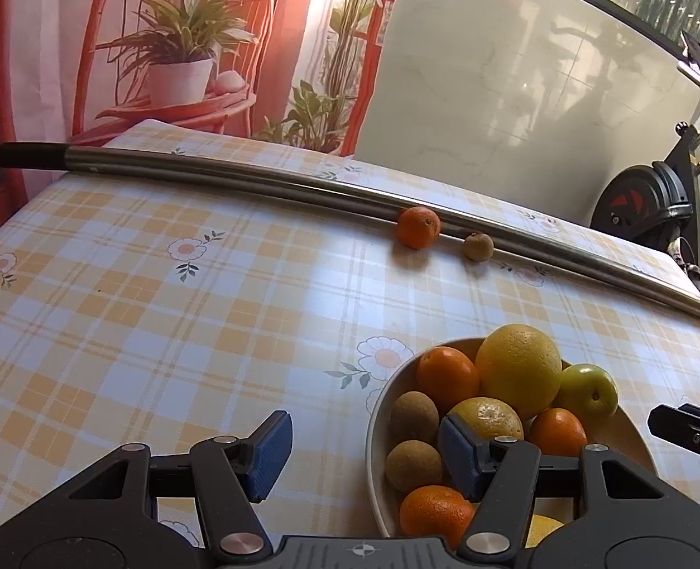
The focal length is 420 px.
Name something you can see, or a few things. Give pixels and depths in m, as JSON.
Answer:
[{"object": "big yellow citrus", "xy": [518, 369], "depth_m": 0.217}, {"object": "loose tangerine", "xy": [417, 228], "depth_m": 0.364}, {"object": "long metal pole", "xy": [261, 173], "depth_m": 0.388}, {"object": "loose kiwi", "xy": [479, 246], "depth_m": 0.379}, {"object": "exercise bike", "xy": [646, 201], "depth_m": 1.086}, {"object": "cream bowl", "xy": [373, 447], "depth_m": 0.184}]

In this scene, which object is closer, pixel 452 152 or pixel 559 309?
pixel 559 309

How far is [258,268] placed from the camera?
0.31 meters

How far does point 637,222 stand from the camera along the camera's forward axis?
110.4 cm

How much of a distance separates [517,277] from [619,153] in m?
1.42

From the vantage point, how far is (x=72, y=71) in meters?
0.46

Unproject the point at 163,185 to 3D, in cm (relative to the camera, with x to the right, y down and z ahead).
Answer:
(-18.8, -10.2, 38.4)

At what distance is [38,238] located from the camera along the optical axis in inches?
11.26

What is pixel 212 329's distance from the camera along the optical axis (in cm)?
25.7

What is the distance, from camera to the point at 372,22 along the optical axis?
1.00 metres

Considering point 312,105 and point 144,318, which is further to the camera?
point 312,105

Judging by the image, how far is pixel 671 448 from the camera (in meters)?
0.25

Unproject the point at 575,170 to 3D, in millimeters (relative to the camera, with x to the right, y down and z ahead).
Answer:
(873, -466, 1424)

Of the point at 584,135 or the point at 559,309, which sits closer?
the point at 559,309

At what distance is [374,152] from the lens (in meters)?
1.44

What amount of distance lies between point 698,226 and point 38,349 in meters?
1.38

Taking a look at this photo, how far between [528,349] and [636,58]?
1.59m

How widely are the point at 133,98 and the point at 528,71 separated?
4.101 ft
